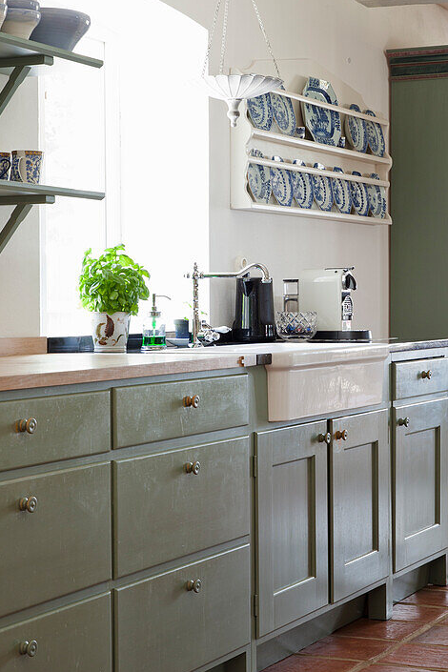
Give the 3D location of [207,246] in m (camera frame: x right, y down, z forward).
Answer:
(-0.06, -0.32, 4.12)

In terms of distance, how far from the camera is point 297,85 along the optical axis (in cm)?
468

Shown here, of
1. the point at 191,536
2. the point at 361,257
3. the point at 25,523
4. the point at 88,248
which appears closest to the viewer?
the point at 25,523

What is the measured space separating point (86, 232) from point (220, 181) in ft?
1.78

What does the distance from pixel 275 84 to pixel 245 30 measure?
632 millimetres

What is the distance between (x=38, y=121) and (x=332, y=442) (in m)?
1.27

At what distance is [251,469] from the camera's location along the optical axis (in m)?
3.09

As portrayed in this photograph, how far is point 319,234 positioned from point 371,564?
1666mm

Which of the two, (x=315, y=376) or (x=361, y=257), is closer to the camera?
(x=315, y=376)

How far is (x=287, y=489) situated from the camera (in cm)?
326

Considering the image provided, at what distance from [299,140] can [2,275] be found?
1.74 meters

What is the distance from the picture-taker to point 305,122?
4.67 metres

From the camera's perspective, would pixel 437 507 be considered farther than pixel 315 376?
Yes

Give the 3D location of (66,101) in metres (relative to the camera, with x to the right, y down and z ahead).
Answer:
(-0.53, -0.79, 3.91)

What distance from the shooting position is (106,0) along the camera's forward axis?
12.4 feet

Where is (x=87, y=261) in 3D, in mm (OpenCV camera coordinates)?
(-416, -227, 3556)

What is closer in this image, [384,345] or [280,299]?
[384,345]

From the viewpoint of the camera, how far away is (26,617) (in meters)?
2.29

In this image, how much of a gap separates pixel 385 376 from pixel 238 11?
4.86 ft

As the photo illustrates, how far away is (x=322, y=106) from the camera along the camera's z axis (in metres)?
4.73

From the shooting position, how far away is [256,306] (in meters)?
4.14

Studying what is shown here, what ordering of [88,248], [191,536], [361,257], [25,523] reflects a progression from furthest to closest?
[361,257]
[88,248]
[191,536]
[25,523]

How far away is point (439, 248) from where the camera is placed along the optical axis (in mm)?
5456
